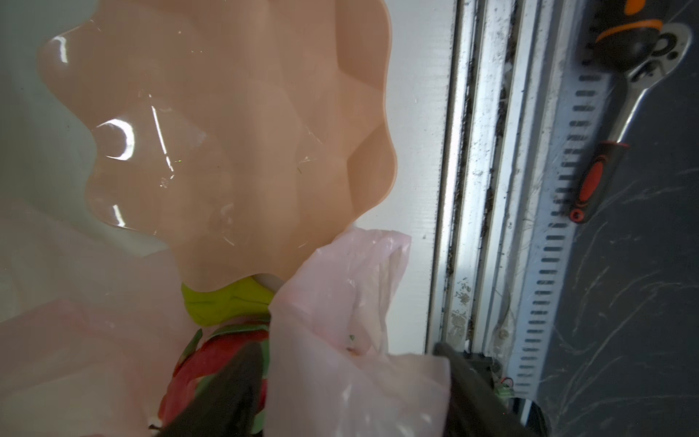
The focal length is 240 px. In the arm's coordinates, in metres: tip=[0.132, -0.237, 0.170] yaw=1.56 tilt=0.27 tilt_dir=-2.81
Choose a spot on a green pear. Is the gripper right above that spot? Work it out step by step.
Green pear: at (227, 306)
Spot straight below the gripper: (360, 234)
Offset right in the image: about -0.122 m
Offset up in the image: about -0.054 m
Image right, in the arm's axes = (cos(yaw), sin(yaw)) = (cos(1.56), sin(1.56)) = (0.011, 1.000)
Image up, in the arm's axes = (-sin(yaw), cos(yaw)) = (-1.000, 0.011)
Move = offset right * image right + offset up * image up = -0.122 * (0.011, 1.000) + (-0.054) * (-1.000, 0.011) = (0.053, -0.123) m
Target = tip + move = (0.132, -0.237) + (0.053, -0.123) = (0.185, -0.360) m
Distance to move = sqrt(0.053^2 + (-0.123)^2) = 0.134 m
Lined up (within 0.02 m)? 0.134 >= 0.02, so no
